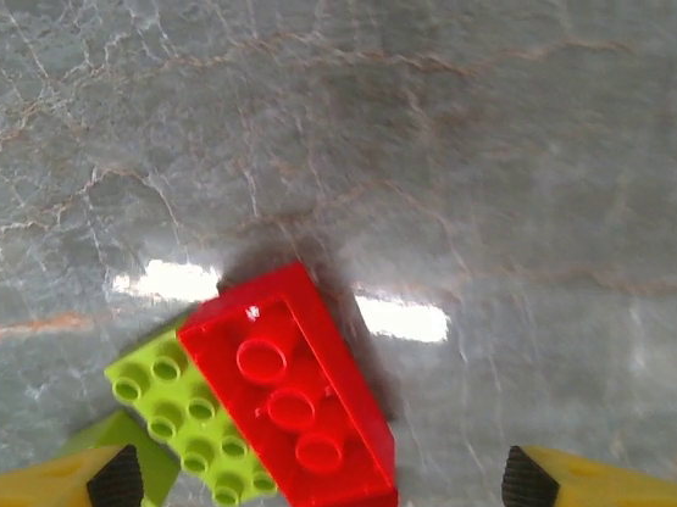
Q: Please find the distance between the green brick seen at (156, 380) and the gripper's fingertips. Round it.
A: 0.07 meters
